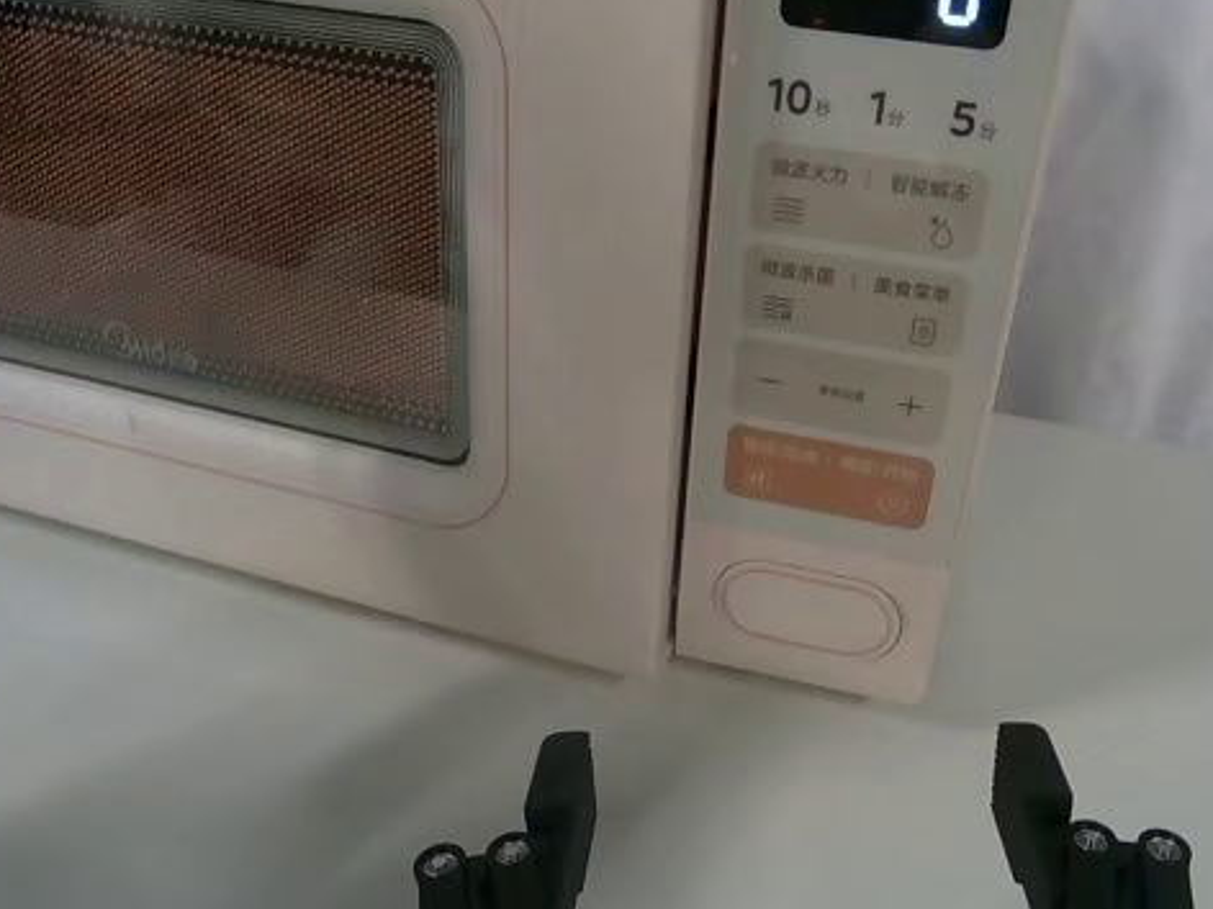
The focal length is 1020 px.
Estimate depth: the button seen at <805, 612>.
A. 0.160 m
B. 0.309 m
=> B.
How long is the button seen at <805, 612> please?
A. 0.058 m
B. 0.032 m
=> A.
